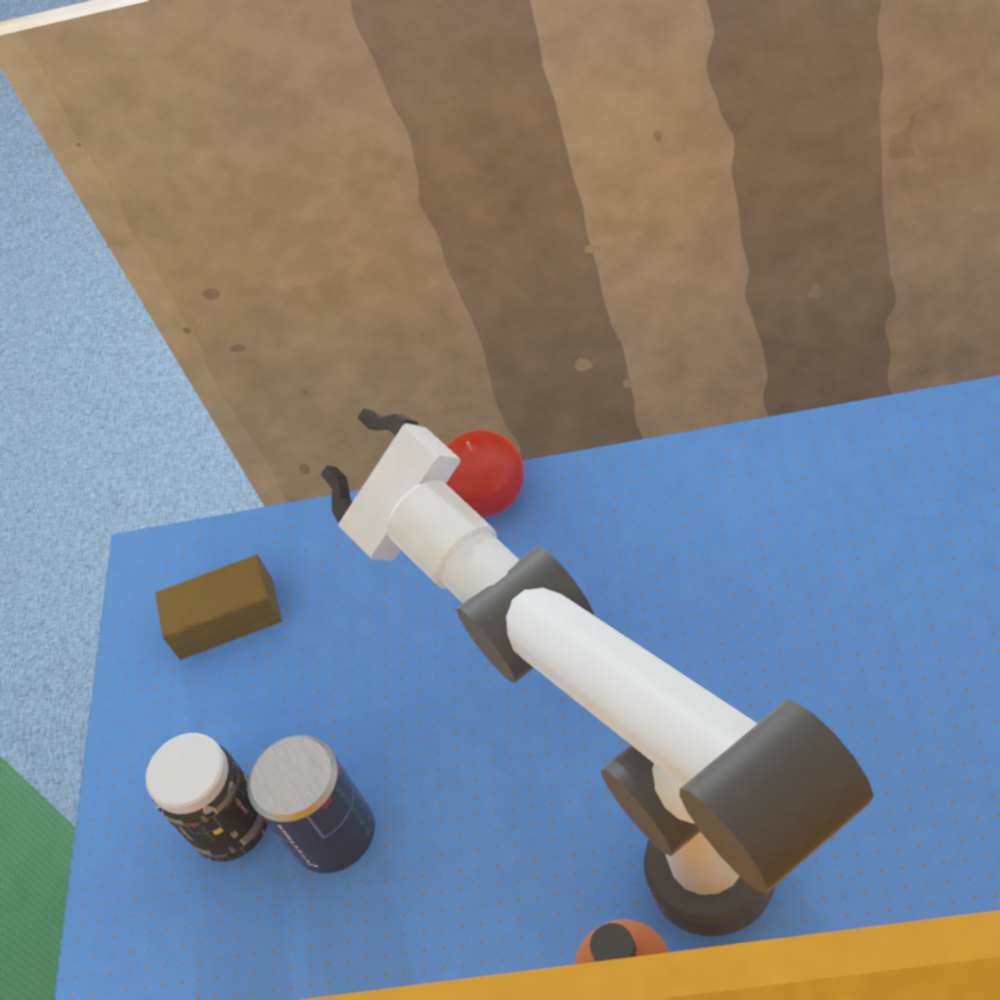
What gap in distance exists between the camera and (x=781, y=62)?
1591 millimetres

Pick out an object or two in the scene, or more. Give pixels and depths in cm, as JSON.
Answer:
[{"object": "jar", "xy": [205, 797], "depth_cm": 127.2}]

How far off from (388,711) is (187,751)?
0.617ft

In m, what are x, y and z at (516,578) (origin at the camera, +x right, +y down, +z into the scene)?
(0.013, 0.061, 1.258)

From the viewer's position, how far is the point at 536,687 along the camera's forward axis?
1.382 meters

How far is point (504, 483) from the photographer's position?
1.452 m

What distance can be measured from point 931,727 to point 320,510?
607 millimetres

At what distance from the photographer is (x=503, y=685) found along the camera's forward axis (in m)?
1.391

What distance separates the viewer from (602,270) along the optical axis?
181.2cm

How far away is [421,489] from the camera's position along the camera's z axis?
1.317 meters

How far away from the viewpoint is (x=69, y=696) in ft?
7.645

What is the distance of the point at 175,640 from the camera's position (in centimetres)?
146.0

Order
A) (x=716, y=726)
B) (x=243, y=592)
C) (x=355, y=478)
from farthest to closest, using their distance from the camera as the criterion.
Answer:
(x=355, y=478) → (x=243, y=592) → (x=716, y=726)

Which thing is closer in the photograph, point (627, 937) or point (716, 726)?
point (716, 726)

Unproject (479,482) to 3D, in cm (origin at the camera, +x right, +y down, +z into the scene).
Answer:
(-1.8, -1.6, 144.5)

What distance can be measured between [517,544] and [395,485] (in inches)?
7.08

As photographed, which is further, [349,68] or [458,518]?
[349,68]

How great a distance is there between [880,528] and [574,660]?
1.300 ft
